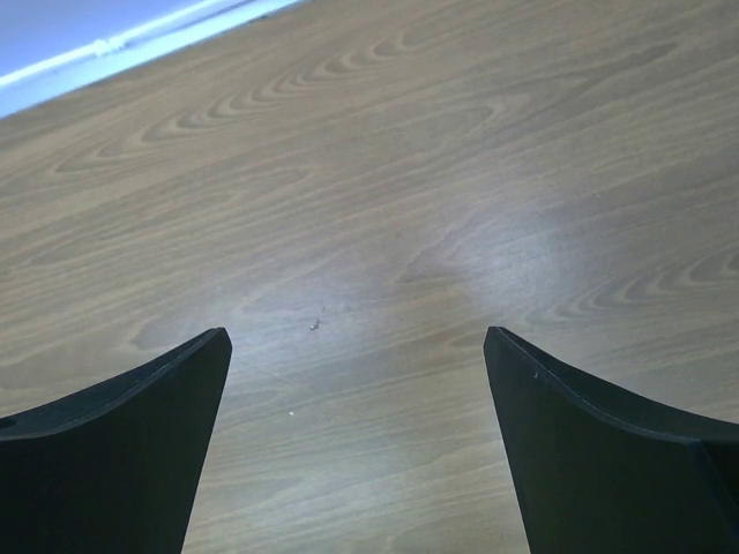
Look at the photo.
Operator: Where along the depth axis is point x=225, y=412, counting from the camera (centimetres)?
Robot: 38
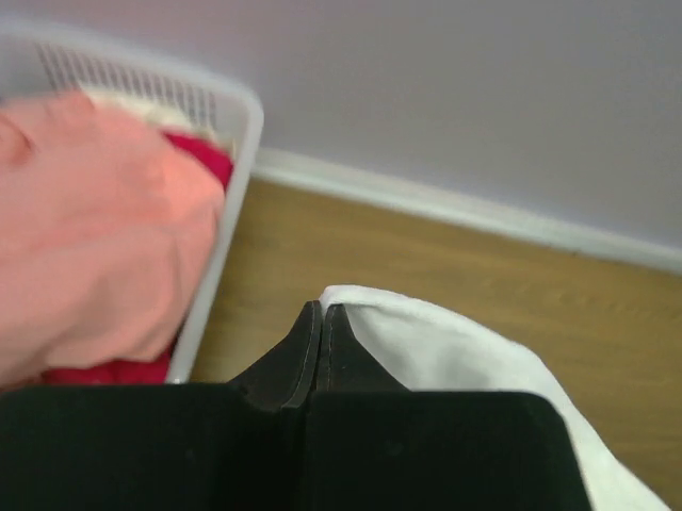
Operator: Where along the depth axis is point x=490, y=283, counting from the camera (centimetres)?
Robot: 49
